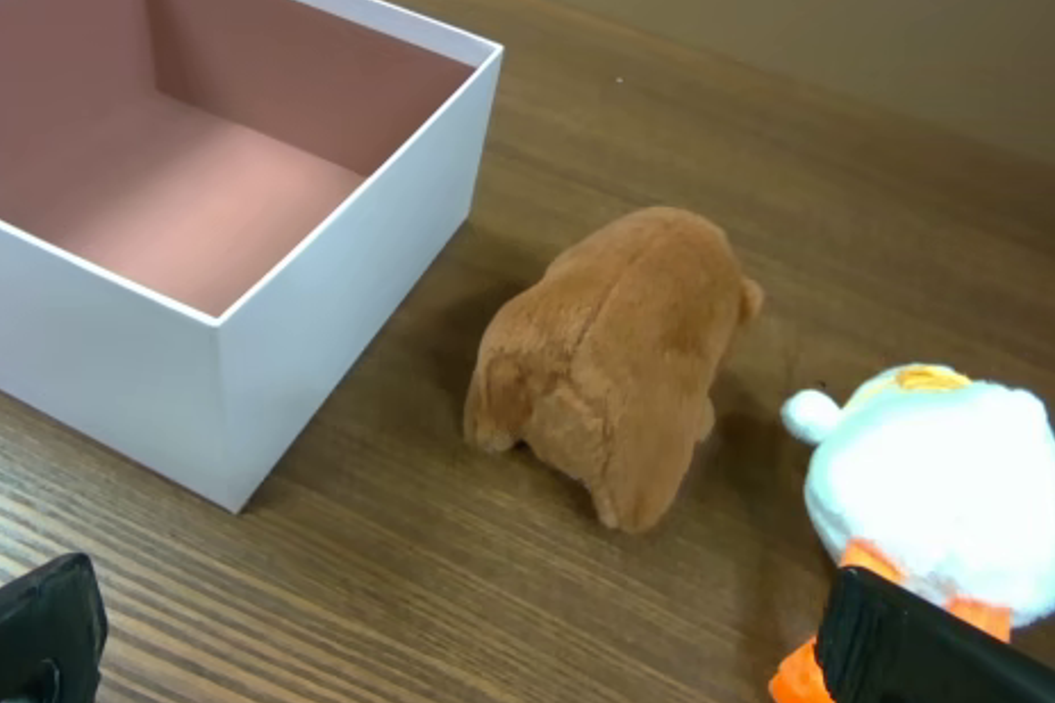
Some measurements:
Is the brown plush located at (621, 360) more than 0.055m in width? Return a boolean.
true

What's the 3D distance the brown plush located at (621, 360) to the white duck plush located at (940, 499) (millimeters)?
roughly 105mm

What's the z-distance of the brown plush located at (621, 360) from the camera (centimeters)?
roughly 22.4cm

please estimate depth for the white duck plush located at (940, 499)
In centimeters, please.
roughly 22.2cm

